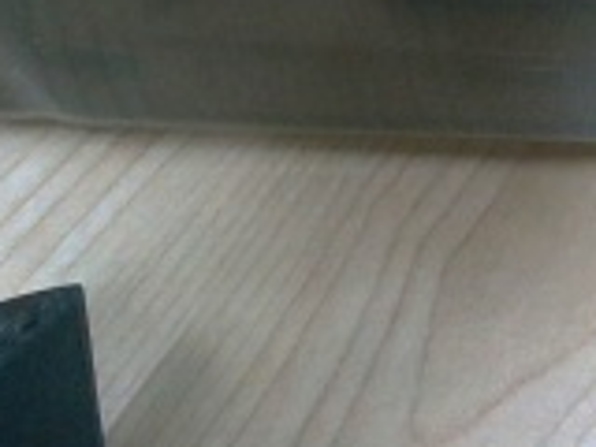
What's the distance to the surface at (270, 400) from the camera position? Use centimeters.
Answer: 9.9 cm.
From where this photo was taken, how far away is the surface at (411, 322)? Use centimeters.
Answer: 10.1 cm.
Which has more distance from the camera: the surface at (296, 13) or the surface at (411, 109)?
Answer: The surface at (411, 109).
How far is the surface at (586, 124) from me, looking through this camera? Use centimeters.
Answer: 10.3 cm.
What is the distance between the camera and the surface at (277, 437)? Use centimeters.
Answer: 9.6 cm.
